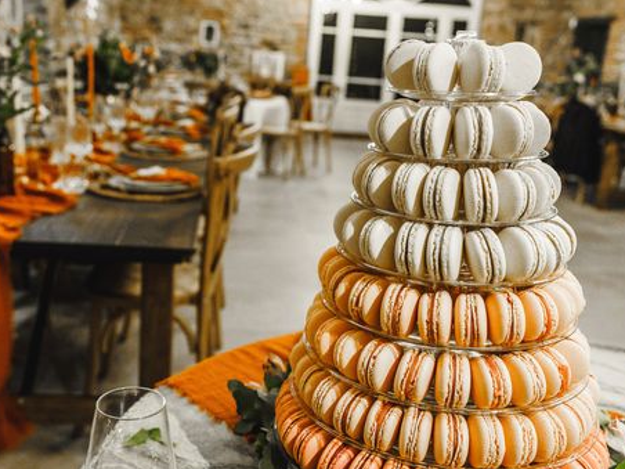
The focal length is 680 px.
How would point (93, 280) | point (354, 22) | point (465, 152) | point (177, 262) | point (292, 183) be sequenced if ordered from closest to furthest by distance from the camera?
point (465, 152) < point (177, 262) < point (93, 280) < point (292, 183) < point (354, 22)

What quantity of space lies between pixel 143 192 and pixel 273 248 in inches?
87.8

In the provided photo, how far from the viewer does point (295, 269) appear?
4011 mm

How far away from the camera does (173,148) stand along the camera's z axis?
3.05m

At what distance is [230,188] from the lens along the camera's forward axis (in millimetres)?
2349

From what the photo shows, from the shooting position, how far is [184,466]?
89 cm

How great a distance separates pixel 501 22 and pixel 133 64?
27.0 ft

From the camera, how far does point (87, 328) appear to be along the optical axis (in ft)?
9.81

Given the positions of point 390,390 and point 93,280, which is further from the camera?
point 93,280

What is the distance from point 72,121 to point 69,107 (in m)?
0.05

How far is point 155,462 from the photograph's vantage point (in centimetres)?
82

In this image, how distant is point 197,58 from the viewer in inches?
296

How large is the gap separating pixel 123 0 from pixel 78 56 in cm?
722

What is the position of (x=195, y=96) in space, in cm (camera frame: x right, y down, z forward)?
(-122, -144, 703)

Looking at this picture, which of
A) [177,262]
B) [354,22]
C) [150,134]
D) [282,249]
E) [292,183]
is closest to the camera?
[177,262]

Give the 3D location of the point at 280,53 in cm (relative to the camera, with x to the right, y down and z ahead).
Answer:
(-47, -261, 978)

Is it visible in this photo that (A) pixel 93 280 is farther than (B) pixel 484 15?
No

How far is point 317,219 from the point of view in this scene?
5.21 meters

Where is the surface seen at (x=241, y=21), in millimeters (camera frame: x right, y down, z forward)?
(-1071, -3198, 10144)

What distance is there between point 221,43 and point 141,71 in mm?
6966

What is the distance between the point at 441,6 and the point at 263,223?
21.5ft

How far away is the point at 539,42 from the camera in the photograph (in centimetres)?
1049

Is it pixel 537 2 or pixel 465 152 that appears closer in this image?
pixel 465 152
